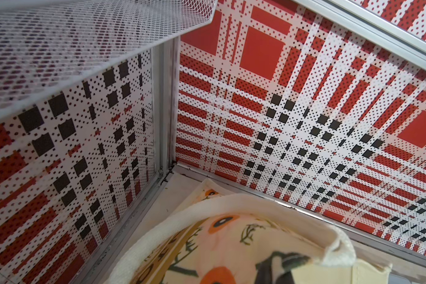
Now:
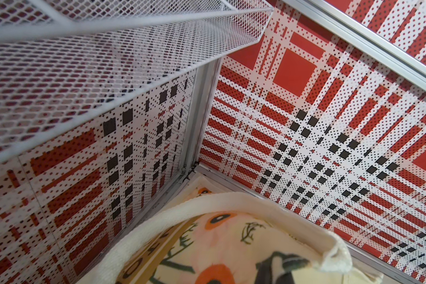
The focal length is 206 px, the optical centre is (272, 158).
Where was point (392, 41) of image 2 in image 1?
[364, 5]
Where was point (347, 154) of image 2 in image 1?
[330, 135]
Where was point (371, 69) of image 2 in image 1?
[345, 41]
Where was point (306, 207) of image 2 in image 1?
[294, 194]
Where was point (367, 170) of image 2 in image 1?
[352, 150]
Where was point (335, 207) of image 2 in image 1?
[324, 190]
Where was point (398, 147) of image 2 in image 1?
[381, 122]
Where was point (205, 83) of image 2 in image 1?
[163, 76]
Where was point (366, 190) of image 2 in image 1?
[353, 170]
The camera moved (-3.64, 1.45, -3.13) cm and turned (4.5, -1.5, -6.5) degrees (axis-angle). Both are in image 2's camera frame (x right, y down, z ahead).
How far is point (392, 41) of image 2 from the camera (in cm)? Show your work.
In image 1: (364, 5)
Lens distortion: small, but non-square pixels can throw off triangulation
Depth by eye ~ 35.8 cm
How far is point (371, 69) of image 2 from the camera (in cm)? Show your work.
In image 1: (345, 41)
Lens distortion: small, but non-square pixels can throw off triangulation
Depth by eye ~ 39.0 cm
